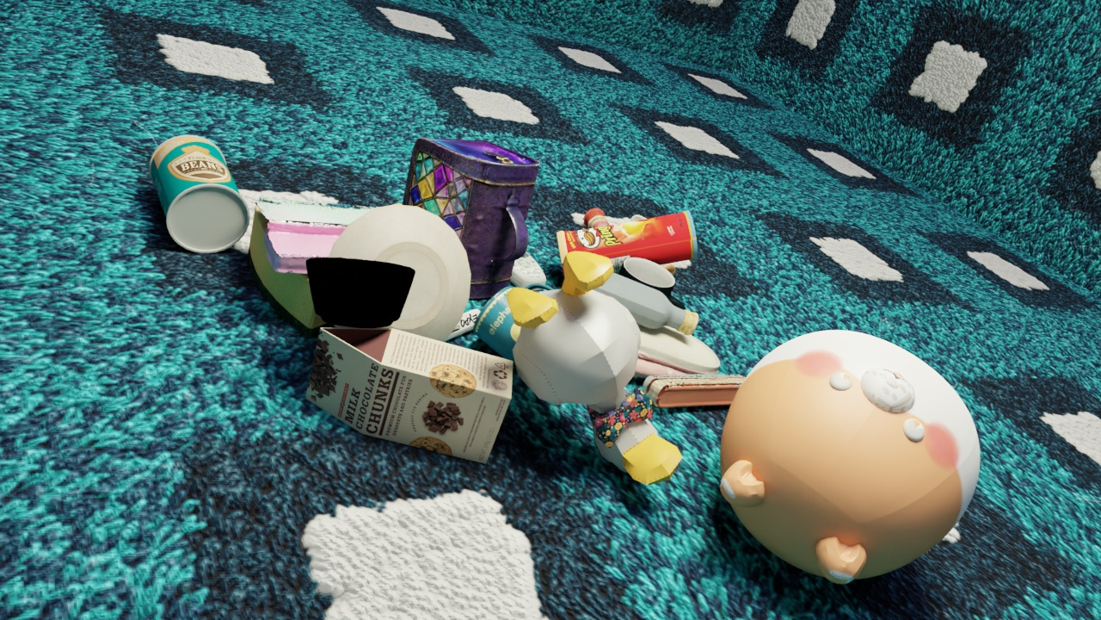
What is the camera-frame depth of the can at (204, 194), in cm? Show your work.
Edge pixels: (179, 135), (218, 252)
Actual span across the line of sight ≈ 16.3 cm
Span in the image = √((218 − 179)² + (252 − 135)²) = 123 px
Focal length ≈ 790 px
Distance from the camera = focal length × actual span / span in the image = 790 × 16.3 / 123 = 104.7 cm
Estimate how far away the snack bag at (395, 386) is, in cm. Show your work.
Edge pixels: (312, 362), (507, 411)
Actual span across the line of sight ≈ 21.7 cm
Span in the image = √((507 − 312)² + (411 − 362)²) = 201 px
Distance from the camera = focal length × actual span / span in the image = 790 × 21.7 / 201 = 85.3 cm
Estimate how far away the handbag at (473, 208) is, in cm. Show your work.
Edge pixels: (473, 140), (473, 299)
Actual span across the line of sight ≈ 23.4 cm
Span in the image = 299 − 140 = 159 px
Distance from the camera = focal length × actual span / span in the image = 790 × 23.4 / 159 = 116.3 cm
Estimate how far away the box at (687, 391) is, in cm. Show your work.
Edge pixels: (643, 385), (744, 381)
Actual span across the line of sight ≈ 14.0 cm
Span in the image = √((744 − 643)² + (385 − 381)²) = 101 px
Distance from the camera = focal length × actual span / span in the image = 790 × 14.0 / 101 = 109.5 cm
